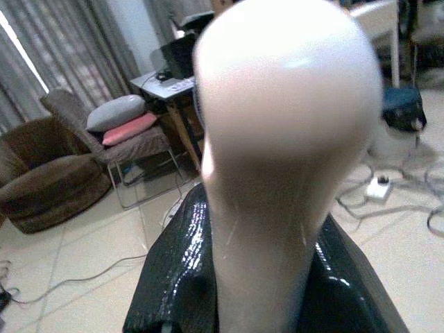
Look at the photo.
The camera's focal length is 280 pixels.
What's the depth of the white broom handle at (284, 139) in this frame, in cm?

about 4.6 cm

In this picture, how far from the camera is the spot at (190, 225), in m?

about 0.062 m

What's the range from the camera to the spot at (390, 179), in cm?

about 118.3 cm

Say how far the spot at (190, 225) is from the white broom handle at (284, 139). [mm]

about 29 mm

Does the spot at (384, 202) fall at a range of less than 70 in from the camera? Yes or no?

yes

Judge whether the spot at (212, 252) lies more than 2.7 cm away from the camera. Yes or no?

yes

